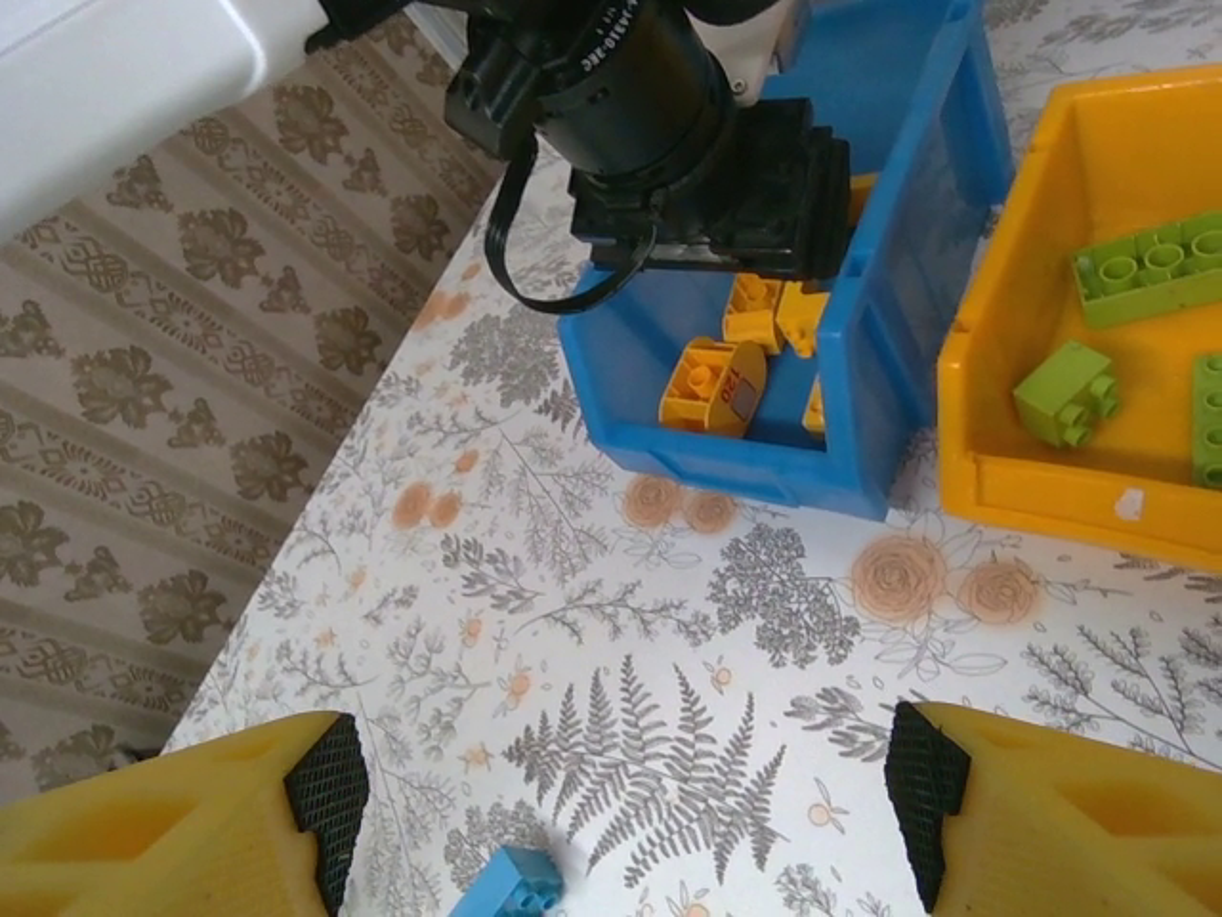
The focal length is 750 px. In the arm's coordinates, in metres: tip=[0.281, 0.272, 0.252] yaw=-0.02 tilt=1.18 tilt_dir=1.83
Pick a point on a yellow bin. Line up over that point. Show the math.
Yellow bin: at (1121, 161)
Going straight down, the gripper lands at: (1010, 913)
Offset right in the image ≈ 0.138 m
Offset up in the image ≈ 0.259 m
Image right, in the arm's axes = (cos(yaw), sin(yaw)) = (cos(-0.02), sin(-0.02)) = (1.000, -0.020)
Image up, in the arm's axes = (-sin(yaw), cos(yaw)) = (0.020, 1.000)
Move = offset right × image right + offset up × image up = 0.138 × (1.000, -0.020) + 0.259 × (0.020, 1.000) = (0.143, 0.256) m
Goal = tip + move = (0.281, 0.272) + (0.143, 0.256) = (0.424, 0.528) m
Length of the move = √(0.143² + 0.256²) = 0.293 m
Lined up already (within 0.02 m)? 0.293 ≥ 0.02, so no
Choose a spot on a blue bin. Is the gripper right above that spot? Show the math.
Blue bin: at (898, 71)
Going straight down, the gripper lands at: (1010, 913)
Offset right in the image ≈ 0.075 m (measured in the arm's xy plane; from this camera angle, the point appears left of the landing spot)
Offset up in the image ≈ 0.350 m
Image right, in the arm's axes = (cos(yaw), sin(yaw)) = (cos(-0.02), sin(-0.02)) = (1.000, -0.020)
Image up, in the arm's axes = (-sin(yaw), cos(yaw)) = (0.020, 1.000)
Move = offset right × image right + offset up × image up = 0.075 × (1.000, -0.020) + 0.350 × (0.020, 1.000) = (0.082, 0.348) m
Goal = tip + move = (0.281, 0.272) + (0.082, 0.348) = (0.363, 0.620) m
Length of the move = √(0.082² + 0.348²) = 0.358 m
Lined up (within 0.02 m)? 0.358 ≥ 0.02, so no
